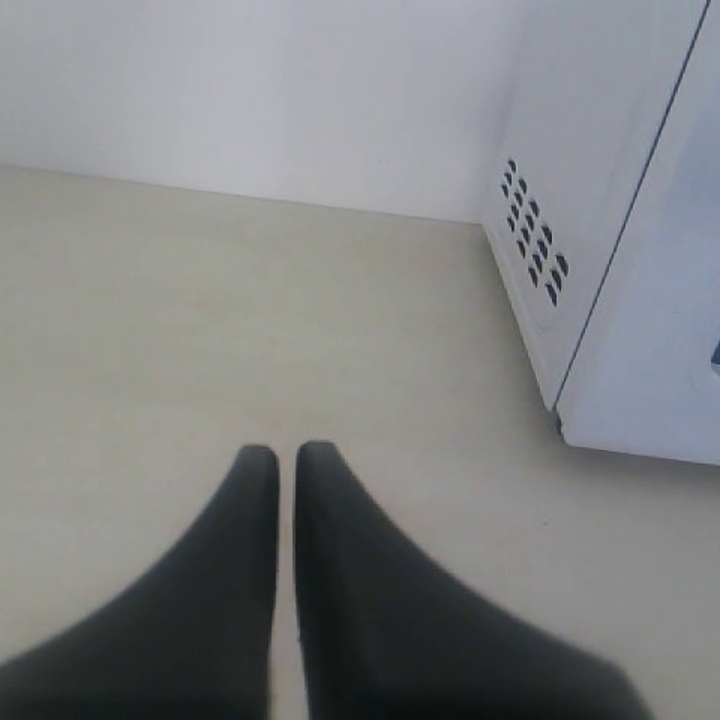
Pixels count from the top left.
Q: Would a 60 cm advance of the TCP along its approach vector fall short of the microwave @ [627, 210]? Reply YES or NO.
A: NO
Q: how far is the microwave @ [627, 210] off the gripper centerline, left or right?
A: 16 cm to the right
